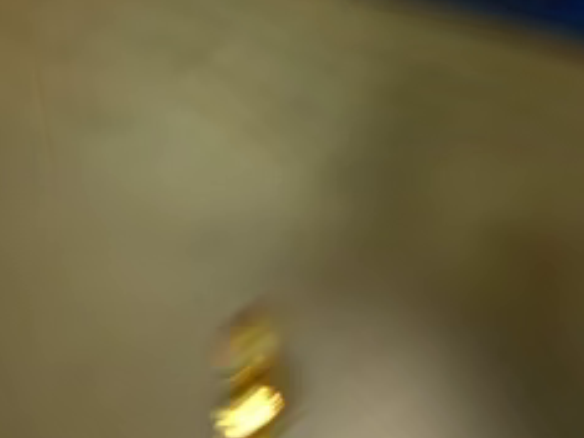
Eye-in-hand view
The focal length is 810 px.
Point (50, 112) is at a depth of 0.272 meters.
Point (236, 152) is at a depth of 0.265 meters.
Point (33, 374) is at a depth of 0.279 meters.
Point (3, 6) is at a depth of 0.272 meters.
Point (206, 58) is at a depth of 0.264 meters.
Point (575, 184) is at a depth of 0.252 meters.
